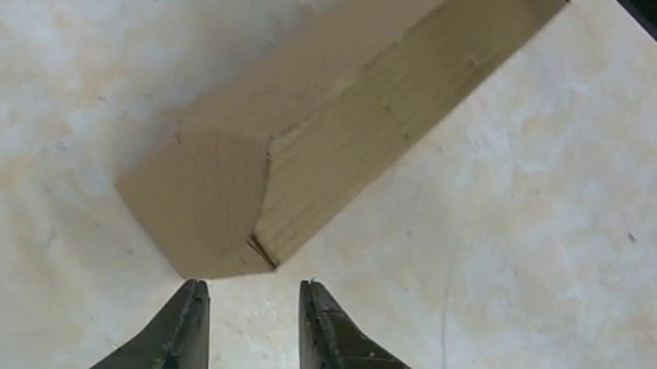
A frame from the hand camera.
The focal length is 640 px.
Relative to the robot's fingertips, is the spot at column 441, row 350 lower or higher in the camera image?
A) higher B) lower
B)
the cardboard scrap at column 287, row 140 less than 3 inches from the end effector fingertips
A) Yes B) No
A)
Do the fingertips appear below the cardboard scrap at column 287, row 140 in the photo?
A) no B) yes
B)
